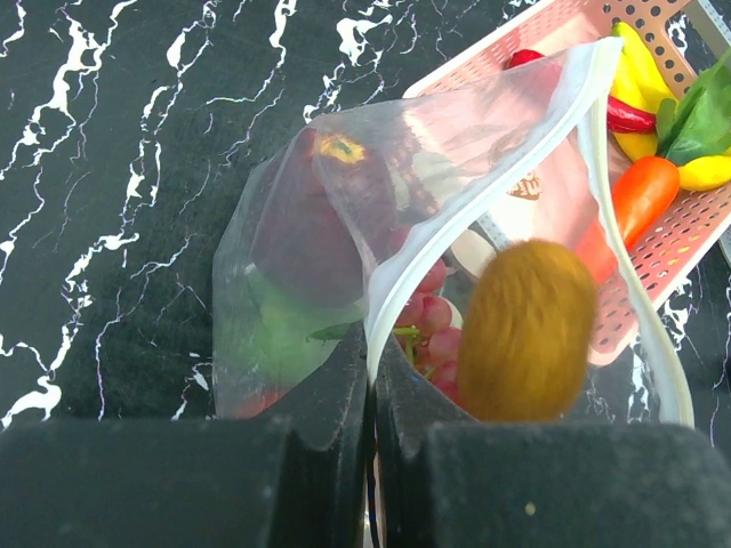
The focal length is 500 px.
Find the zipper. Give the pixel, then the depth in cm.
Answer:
(517, 158), 11.3 cm

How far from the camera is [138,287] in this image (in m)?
0.31

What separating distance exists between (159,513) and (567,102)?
12.3cm

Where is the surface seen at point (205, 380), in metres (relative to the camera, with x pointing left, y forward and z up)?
(0.100, 0.311, -0.067)

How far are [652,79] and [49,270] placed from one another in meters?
0.48

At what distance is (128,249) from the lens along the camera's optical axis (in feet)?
1.02

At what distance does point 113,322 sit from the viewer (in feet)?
0.99

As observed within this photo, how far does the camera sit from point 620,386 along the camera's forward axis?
0.40 m

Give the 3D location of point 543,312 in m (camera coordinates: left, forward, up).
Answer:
(-0.057, 0.156, -0.012)

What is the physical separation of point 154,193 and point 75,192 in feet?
0.15

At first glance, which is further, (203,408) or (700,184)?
(700,184)

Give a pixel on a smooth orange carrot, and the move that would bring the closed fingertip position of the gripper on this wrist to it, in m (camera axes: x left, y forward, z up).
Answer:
(639, 194), offset (-0.213, 0.230, 0.081)

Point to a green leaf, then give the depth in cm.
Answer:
[703, 114], 37.8 cm

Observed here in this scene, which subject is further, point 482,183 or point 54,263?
point 54,263

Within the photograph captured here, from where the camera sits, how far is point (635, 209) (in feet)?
1.24

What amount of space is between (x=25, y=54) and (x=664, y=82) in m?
0.49

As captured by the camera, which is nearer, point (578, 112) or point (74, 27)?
point (578, 112)

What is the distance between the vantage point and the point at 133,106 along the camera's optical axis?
326 millimetres

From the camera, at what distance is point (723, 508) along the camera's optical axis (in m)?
0.03

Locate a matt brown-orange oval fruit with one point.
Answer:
(525, 331)

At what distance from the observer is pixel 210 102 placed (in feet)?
1.12
